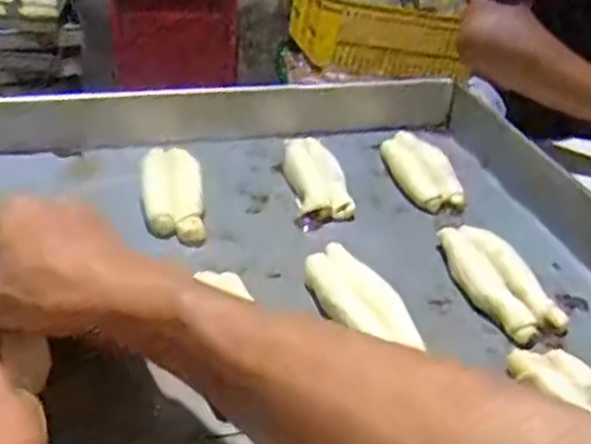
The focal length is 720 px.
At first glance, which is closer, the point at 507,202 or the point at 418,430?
the point at 418,430

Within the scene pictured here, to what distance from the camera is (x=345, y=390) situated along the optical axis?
9.45 inches

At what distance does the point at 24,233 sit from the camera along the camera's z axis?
336 mm

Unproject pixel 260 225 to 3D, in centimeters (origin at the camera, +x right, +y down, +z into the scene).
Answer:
(-2.5, 0.3, 50.8)

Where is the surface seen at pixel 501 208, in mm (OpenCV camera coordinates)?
(160, -11, 558)

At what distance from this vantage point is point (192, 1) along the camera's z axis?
2.534m

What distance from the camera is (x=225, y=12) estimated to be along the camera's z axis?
8.371 feet

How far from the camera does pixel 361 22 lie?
2.179 metres

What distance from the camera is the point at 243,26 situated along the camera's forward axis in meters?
2.554

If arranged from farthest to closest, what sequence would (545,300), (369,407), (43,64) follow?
1. (43,64)
2. (545,300)
3. (369,407)

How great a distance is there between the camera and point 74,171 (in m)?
0.533

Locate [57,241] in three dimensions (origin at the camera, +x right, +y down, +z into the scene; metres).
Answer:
(-0.109, 0.009, 0.327)

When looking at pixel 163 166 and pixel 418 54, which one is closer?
pixel 163 166

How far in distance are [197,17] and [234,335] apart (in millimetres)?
2428

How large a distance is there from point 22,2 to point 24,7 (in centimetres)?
5.5

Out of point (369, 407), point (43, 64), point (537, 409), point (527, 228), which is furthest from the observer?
point (43, 64)

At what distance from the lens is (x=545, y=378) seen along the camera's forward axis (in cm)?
37.8

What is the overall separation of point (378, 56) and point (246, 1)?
25.13 inches

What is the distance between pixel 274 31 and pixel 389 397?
243.8 centimetres

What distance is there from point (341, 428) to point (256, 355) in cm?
4.2

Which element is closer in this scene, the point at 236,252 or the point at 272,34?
the point at 236,252

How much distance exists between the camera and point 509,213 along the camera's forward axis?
552mm

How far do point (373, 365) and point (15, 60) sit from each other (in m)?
1.905
